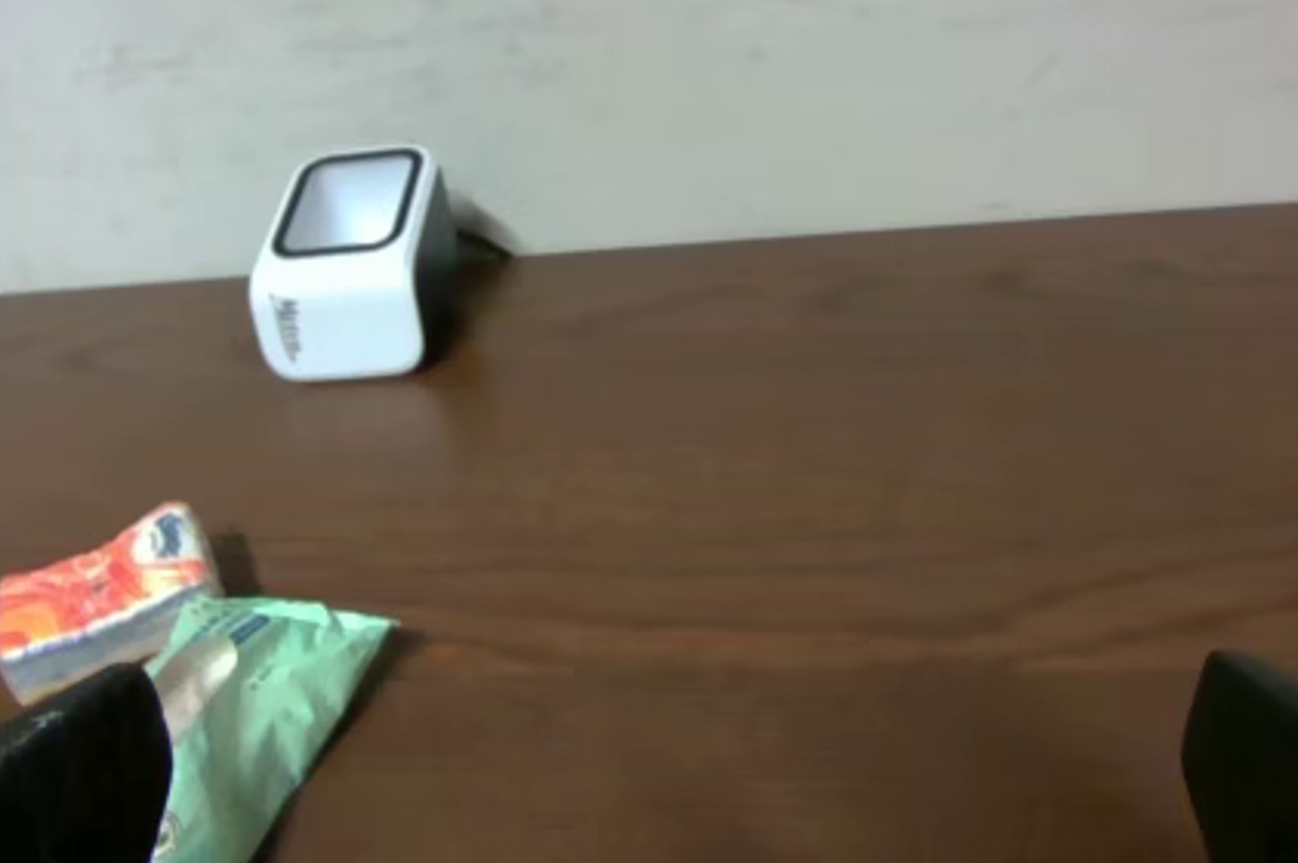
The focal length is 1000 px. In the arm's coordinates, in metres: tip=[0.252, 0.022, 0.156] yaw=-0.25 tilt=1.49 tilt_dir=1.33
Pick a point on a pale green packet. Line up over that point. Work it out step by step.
Pale green packet: at (257, 670)
Going straight down, the gripper lands: below the image
Offset right in the image ~ -0.144 m
Offset up in the image ~ 0.156 m
Image right, in the arm's axes = (cos(yaw), sin(yaw)) = (cos(-0.25), sin(-0.25)) = (0.969, -0.247)
Image up, in the arm's axes = (-sin(yaw), cos(yaw)) = (0.247, 0.969)
Move = offset right * image right + offset up * image up = -0.144 * (0.969, -0.247) + 0.156 * (0.247, 0.969) = (-0.101, 0.187) m
New position = tip + move = (0.252, 0.022) + (-0.101, 0.187) = (0.151, 0.209) m
Length of the move = sqrt((-0.101)**2 + 0.187**2) = 0.213 m
Lined up before the move (within 0.02 m)? 0.213 >= 0.02, so no
